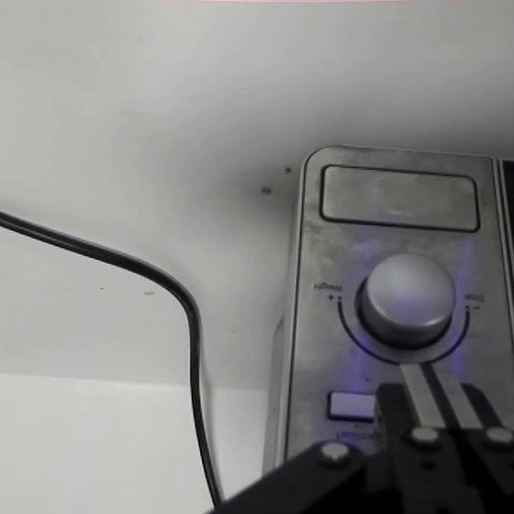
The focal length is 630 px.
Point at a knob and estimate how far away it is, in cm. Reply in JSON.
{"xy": [409, 299], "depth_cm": 20.5}
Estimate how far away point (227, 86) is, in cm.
24.3
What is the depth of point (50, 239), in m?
0.33
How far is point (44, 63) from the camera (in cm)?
23.8
